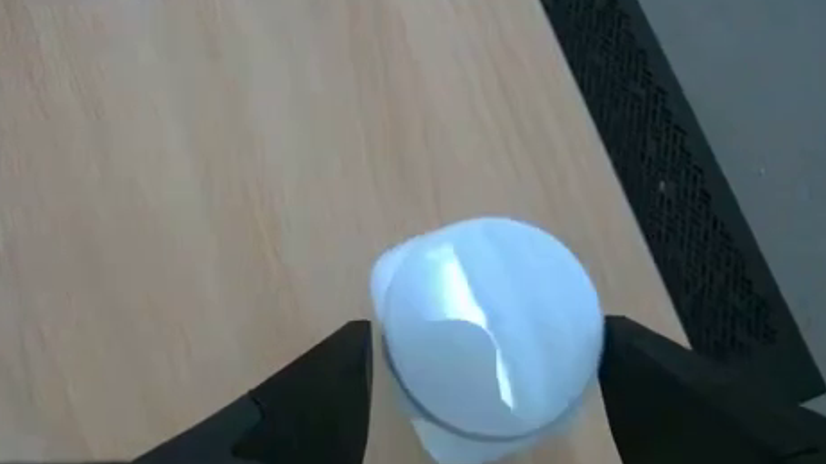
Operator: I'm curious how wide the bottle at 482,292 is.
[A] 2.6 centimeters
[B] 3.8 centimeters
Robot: B
